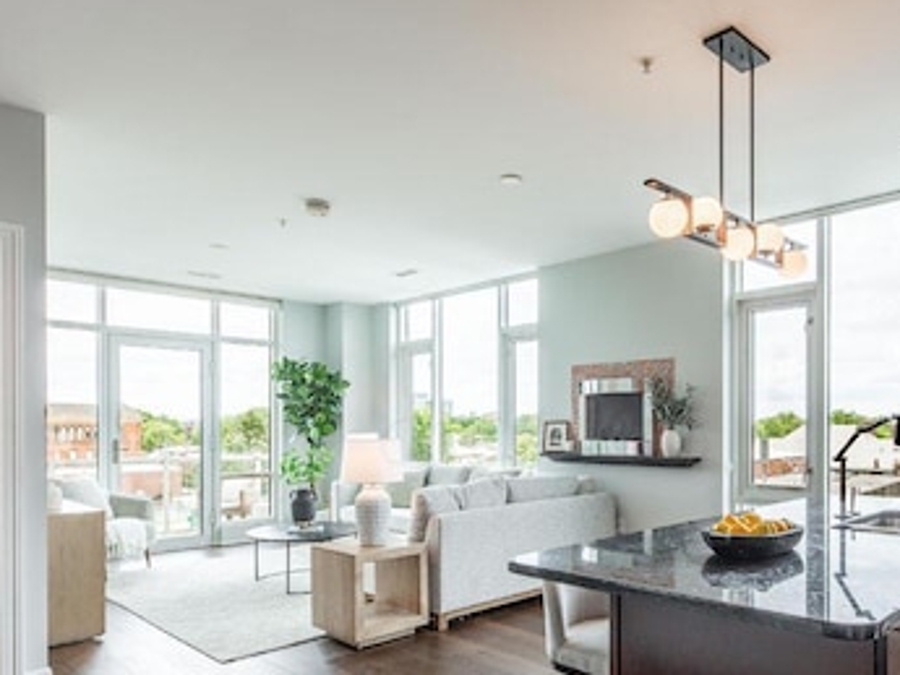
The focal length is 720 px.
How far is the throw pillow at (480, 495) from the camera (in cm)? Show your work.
Endpoints: (458, 494), (507, 489)
Actual size ≈ 33.2 cm
Size in pixels = √((507 - 458)² + (494 - 489)²) = 49 px
Depth = focal length × actual size / size in pixels = 720 × 33.2 / 49 = 487.8 cm
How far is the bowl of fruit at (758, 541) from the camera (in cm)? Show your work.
Endpoints: (701, 533), (802, 533)
Actual size ≈ 28.1 cm
Size in pixels = 802 - 701 = 101 px
Depth = focal length × actual size / size in pixels = 720 × 28.1 / 101 = 200.3 cm
